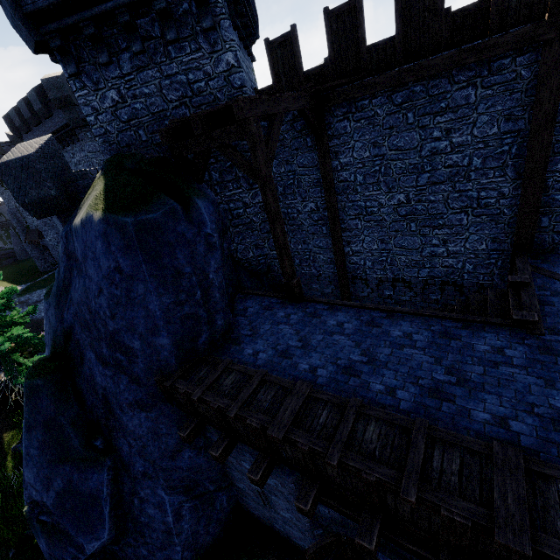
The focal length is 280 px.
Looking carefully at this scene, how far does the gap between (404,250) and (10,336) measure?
1620 centimetres

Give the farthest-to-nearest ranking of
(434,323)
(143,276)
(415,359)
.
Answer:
1. (143,276)
2. (434,323)
3. (415,359)

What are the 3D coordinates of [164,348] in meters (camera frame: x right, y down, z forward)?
(-2.77, 1.64, 6.69)

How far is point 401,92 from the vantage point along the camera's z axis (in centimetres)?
716

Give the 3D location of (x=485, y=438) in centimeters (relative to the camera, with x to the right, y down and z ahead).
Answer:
(282, 218, 384)

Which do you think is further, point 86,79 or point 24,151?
point 24,151

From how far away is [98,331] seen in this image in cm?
728

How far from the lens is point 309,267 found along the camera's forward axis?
457 inches

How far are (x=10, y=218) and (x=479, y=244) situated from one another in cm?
5521

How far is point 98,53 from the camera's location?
24.8ft

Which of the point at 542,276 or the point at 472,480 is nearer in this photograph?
the point at 472,480

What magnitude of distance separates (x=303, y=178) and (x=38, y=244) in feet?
158

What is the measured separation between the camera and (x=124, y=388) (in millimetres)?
7117

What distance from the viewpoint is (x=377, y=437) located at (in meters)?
4.20

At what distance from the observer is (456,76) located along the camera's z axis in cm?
649

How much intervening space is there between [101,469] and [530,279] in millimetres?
11872

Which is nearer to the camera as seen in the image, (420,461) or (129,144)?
(420,461)

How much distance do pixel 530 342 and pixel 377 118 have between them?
21.1ft

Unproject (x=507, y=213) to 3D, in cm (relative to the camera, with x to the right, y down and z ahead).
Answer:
(592, -172, 728)

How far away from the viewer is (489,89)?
6.32 m

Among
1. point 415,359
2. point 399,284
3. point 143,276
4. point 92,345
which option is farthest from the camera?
point 399,284

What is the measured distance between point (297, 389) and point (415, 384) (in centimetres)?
205

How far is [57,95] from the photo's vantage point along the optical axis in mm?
20109
